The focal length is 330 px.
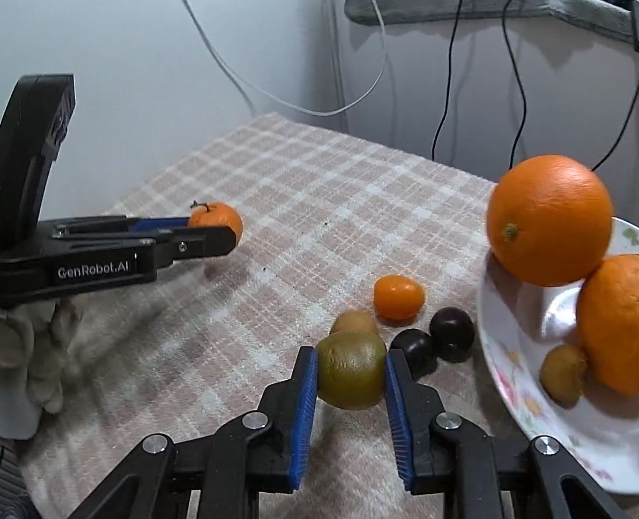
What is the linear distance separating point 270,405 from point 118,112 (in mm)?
386

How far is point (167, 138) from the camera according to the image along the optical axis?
0.375 meters

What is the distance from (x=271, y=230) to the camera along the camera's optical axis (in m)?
0.254

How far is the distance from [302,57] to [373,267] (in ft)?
1.383

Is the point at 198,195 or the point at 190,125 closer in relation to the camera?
the point at 198,195

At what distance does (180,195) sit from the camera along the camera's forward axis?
1.066 ft

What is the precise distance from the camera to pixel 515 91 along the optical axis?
33.3 centimetres

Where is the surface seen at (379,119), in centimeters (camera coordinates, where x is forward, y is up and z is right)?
(53.1, 24.5, 10.0)

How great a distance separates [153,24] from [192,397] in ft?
1.306

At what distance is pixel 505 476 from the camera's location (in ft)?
0.181

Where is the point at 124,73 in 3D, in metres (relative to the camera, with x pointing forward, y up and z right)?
(0.291, 0.218, -0.233)

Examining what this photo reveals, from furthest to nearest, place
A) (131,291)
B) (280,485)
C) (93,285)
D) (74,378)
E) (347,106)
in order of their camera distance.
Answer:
(347,106) > (131,291) > (74,378) > (93,285) > (280,485)

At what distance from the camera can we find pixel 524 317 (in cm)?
14.7

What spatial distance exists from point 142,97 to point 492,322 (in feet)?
1.374

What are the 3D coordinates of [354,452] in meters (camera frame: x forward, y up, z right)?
(0.130, -0.087, 0.014)

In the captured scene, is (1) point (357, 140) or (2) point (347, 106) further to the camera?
(2) point (347, 106)

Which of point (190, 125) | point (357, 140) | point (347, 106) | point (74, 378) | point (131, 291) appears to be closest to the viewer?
point (74, 378)

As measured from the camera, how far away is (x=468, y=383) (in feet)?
0.474

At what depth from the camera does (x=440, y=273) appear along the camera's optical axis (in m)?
0.197

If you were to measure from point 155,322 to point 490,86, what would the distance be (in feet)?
1.514

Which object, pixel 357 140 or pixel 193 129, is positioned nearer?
pixel 357 140

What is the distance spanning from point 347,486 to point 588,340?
12.6 cm

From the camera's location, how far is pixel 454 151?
46.5 centimetres
